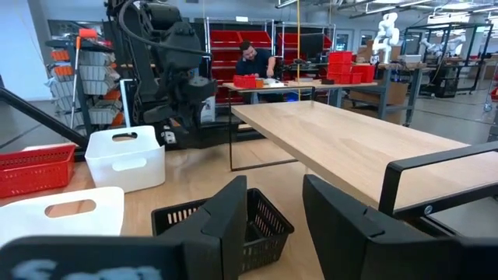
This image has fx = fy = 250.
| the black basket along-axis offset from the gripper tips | 134 millimetres |
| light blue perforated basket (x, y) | Not in the image |
